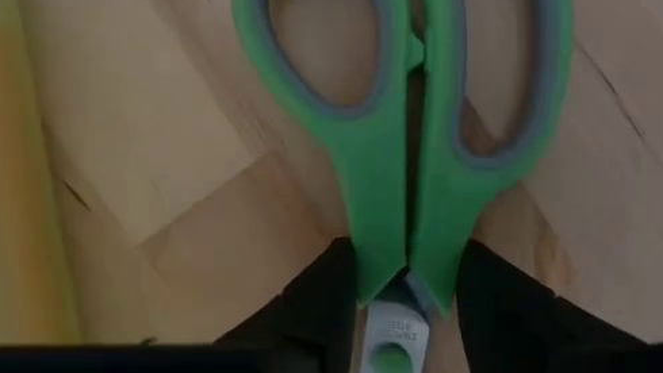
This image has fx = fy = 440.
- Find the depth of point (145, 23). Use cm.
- I'd estimate 10.4cm.
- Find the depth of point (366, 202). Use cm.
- I'd estimate 9.4cm.
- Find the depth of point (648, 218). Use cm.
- I'd estimate 9.7cm.
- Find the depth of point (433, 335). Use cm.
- I'd estimate 11.1cm.
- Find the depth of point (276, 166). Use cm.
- I'd estimate 10.5cm.
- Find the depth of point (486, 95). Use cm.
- I'd estimate 10.1cm.
